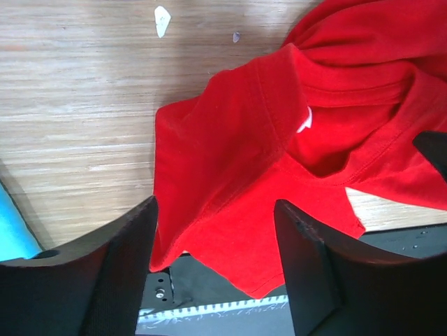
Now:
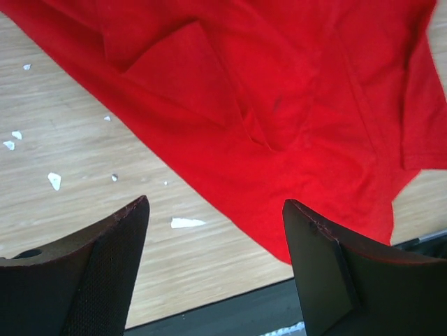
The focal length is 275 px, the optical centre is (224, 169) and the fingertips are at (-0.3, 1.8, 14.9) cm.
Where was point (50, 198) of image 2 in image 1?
[149, 49]
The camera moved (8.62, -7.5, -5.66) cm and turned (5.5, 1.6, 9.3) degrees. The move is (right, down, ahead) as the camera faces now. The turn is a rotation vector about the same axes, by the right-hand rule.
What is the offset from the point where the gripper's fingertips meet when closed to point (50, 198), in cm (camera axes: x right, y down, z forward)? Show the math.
Match in image 1: (149, 49)
Lens distortion: small
Corrected for the turn = (149, 49) rotated by (-5.5, -1.6, -9.3) degrees = (128, 92)
Disparity in y = 92 - 198 = -106 px
Pixels from centre = 92 - 169 = -77 px
Depth = (focal length · move down - pixels from centre · move ahead) / disparity = (275 · (-7.5) - (-77) · (-5.66)) / (-106) = (-2062.5 - 435.82) / (-106) = -2498.32 / (-106) = 23.6 cm
Right of the camera ≈ -15.1 cm
Down from the camera ≈ 2.5 cm
Offset = (right, down, depth) - fingertips = (-15.1, 2.5, 23.6) - (-0.3, 1.8, 14.9) = (-14.8, 0.7, 8.7) cm
Would the fingertips close on that exact spot? no
